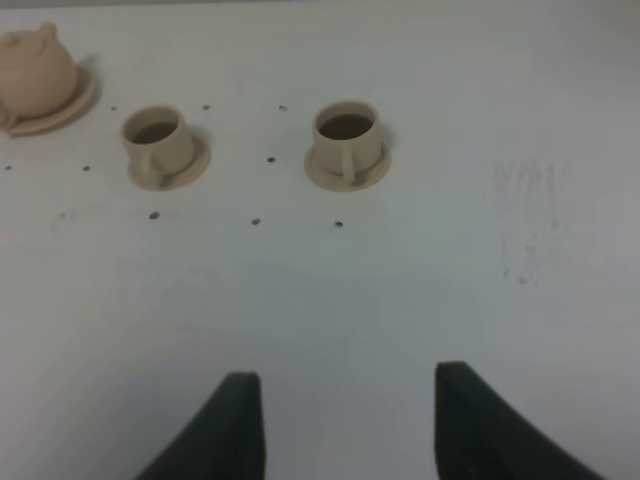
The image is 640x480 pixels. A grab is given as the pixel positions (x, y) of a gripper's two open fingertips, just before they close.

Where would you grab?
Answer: [[302, 151], [393, 140]]

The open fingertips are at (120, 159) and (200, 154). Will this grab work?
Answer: Yes

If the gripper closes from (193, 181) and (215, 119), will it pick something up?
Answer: No

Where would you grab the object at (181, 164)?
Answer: [[120, 167], [203, 137]]

